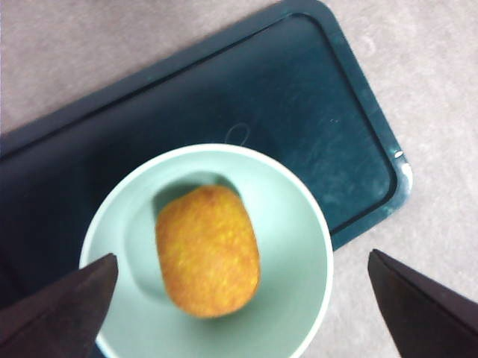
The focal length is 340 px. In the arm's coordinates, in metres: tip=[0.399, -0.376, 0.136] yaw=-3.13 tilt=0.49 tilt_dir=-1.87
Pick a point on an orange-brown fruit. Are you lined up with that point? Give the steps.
Orange-brown fruit: pixel (206, 244)
Spot straight below the gripper: (229, 246)
Gap right in the picture ~ -0.012 m
Gap up in the picture ~ 0.002 m
Picture right, in the arm's axes = (cos(yaw), sin(yaw)) = (cos(-3.13), sin(-3.13)) = (-1.000, -0.012)
Picture up, in the arm's axes = (-sin(yaw), cos(yaw)) = (0.012, -1.000)
Move = gap right * picture right + gap up * picture up = -0.012 * (-1.000, -0.012) + 0.002 * (0.012, -1.000) = (0.012, -0.002) m
Goal = tip + move = (0.399, -0.376) + (0.012, -0.002) = (0.411, -0.378) m
Distance to move = sqrt(0.012**2 + (-0.002)**2) = 0.012 m
Lined up (within 0.02 m)? 0.012 < 0.02, so yes
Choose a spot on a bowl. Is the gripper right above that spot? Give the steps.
Bowl: pixel (276, 326)
Spot straight below the gripper: (229, 246)
Gap right in the picture ~ 0.027 m
Gap up in the picture ~ -0.044 m
Picture right, in the arm's axes = (cos(yaw), sin(yaw)) = (cos(-3.13), sin(-3.13)) = (-1.000, -0.012)
Picture up, in the arm's axes = (-sin(yaw), cos(yaw)) = (0.012, -1.000)
Move = gap right * picture right + gap up * picture up = 0.027 * (-1.000, -0.012) + (-0.044) * (0.012, -1.000) = (-0.028, 0.044) m
Goal = tip + move = (0.399, -0.376) + (-0.028, 0.044) = (0.371, -0.332) m
Distance to move = sqrt((-0.028)**2 + 0.044**2) = 0.052 m
Lined up (within 0.02 m)? 0.052 >= 0.02, so no
